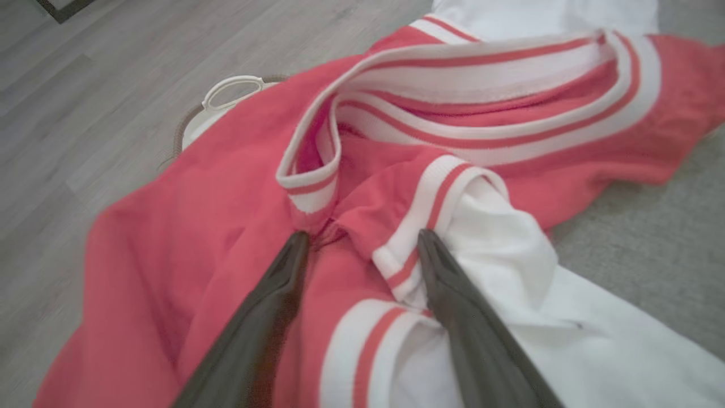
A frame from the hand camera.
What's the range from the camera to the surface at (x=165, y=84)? Estimated at 78.4 cm.
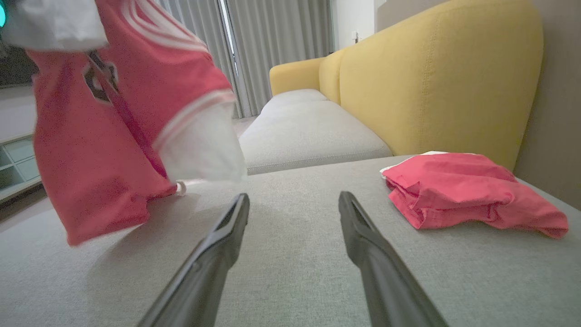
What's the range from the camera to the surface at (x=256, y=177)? Estimated at 47.6 cm.
